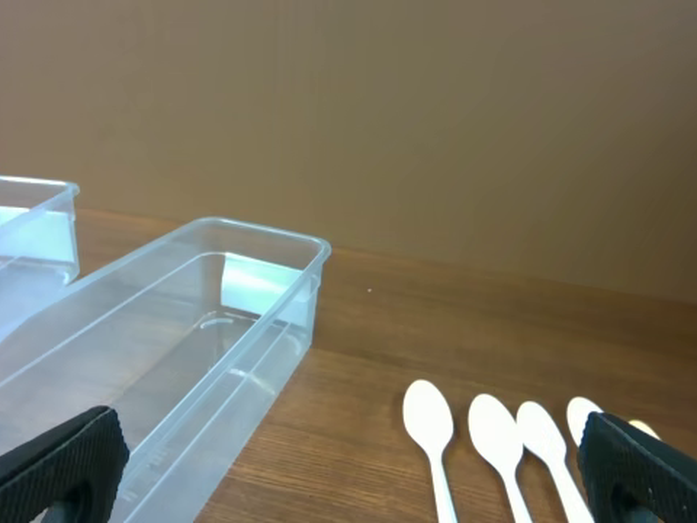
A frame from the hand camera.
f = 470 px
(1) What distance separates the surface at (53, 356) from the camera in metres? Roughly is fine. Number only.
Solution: 0.34
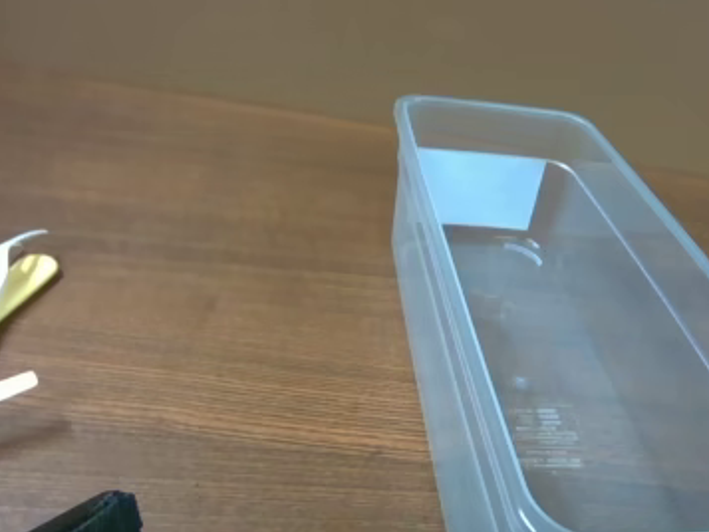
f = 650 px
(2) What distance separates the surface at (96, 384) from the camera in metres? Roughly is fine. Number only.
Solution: 0.32
